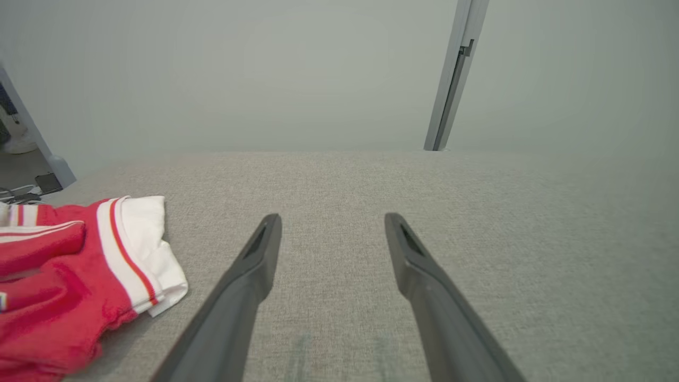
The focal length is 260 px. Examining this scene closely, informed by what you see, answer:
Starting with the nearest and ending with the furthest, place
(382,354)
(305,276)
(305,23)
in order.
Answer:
(382,354) < (305,276) < (305,23)

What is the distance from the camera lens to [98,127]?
0.60 m

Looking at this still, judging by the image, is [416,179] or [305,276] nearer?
[305,276]

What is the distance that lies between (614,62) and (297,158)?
824mm

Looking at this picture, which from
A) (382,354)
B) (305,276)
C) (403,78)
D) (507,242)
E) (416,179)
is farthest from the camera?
(403,78)

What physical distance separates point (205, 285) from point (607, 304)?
295 mm

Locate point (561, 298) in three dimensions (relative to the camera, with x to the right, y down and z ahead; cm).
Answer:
(16.3, 7.0, 18.3)

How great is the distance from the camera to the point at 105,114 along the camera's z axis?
582mm

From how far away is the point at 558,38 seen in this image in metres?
0.57

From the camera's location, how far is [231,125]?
2.048 ft

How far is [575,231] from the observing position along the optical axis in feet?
0.80

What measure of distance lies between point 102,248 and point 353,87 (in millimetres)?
553

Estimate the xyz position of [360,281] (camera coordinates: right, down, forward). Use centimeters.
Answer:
(1.6, 5.8, 19.1)

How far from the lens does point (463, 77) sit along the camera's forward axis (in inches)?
24.27

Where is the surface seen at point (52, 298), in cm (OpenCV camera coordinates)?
(-17.0, 5.6, 14.3)

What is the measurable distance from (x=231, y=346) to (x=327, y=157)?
0.34 m

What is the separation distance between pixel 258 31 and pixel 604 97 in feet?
2.89

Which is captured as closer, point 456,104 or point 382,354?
point 382,354

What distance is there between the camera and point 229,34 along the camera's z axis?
0.52 metres

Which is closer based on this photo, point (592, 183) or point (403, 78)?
point (592, 183)

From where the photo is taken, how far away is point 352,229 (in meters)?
0.23

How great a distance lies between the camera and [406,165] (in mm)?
354

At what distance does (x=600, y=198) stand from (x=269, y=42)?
612 millimetres
